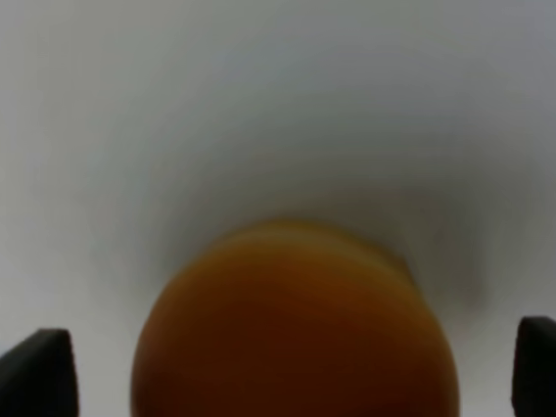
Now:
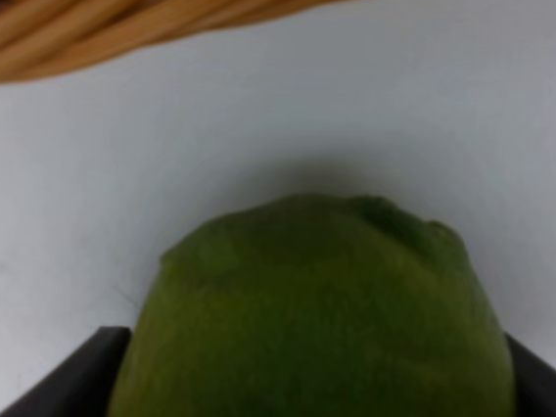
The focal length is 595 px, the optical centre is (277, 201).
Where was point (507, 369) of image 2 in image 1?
on the gripper
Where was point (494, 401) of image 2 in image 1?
on the gripper
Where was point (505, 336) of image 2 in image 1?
on the gripper
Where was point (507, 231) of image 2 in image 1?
out of view
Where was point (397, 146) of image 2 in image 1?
out of view
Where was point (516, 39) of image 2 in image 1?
out of view
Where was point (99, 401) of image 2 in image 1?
on the gripper
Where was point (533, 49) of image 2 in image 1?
out of view
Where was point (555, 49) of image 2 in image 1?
out of view
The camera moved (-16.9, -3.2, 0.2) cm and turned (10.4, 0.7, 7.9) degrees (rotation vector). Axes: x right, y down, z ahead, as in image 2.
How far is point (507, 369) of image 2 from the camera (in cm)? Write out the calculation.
Match in image 1: it moves with the camera, so can't triangulate
Depth by eye ≈ 9.4 cm
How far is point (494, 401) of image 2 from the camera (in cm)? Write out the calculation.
Match in image 1: it moves with the camera, so can't triangulate
Depth by eye ≈ 8.4 cm
